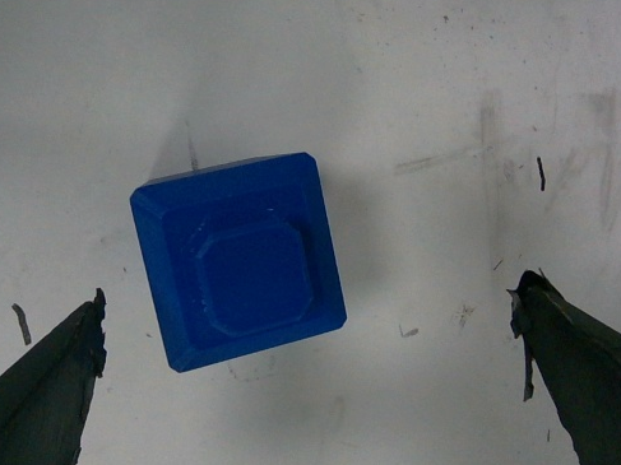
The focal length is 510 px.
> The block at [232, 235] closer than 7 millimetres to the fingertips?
No.
